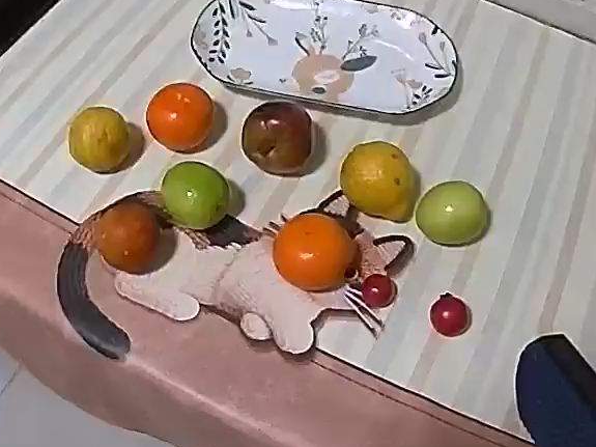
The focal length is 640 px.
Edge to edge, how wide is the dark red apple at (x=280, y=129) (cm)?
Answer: 6
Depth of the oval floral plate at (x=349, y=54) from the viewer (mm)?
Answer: 671
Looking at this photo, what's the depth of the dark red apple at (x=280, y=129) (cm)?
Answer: 55
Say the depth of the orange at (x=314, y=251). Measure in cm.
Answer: 50
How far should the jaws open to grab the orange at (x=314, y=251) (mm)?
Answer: 66
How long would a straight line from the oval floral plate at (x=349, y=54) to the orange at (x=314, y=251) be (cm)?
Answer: 26
